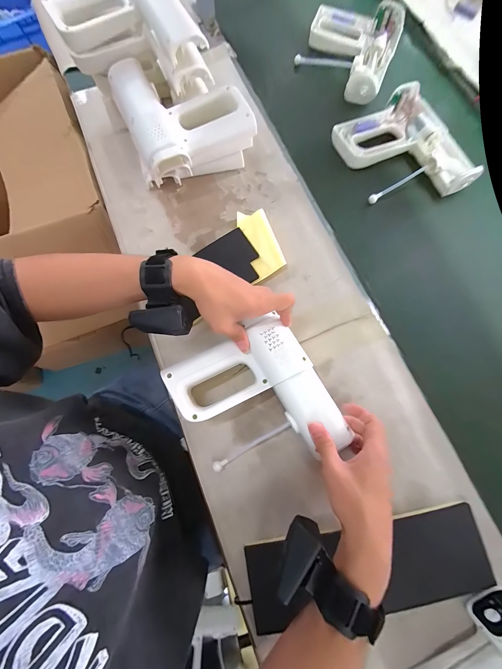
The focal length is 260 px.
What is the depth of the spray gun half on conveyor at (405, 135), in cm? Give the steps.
Opposite edges: (395, 89), (469, 186)
True size ~ 21.9 cm
Apparent size = sqrt((469 - 395)**2 + (186 - 89)**2) = 122 px
Distance from the camera = focal length * true size / apparent size = 260 * 21.9 / 122 = 46.7 cm
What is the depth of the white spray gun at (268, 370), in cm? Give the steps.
Opposite edges: (261, 316), (339, 451)
True size ~ 21.1 cm
Apparent size = sqrt((339 - 261)**2 + (451 - 316)**2) = 156 px
Distance from the camera = focal length * true size / apparent size = 260 * 21.1 / 156 = 35.2 cm
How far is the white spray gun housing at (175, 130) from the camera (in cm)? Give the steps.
Opposite edges: (121, 116), (255, 116)
True size ~ 22.8 cm
Apparent size = 255 - 121 = 134 px
Distance from the camera = focal length * true size / apparent size = 260 * 22.8 / 134 = 44.2 cm
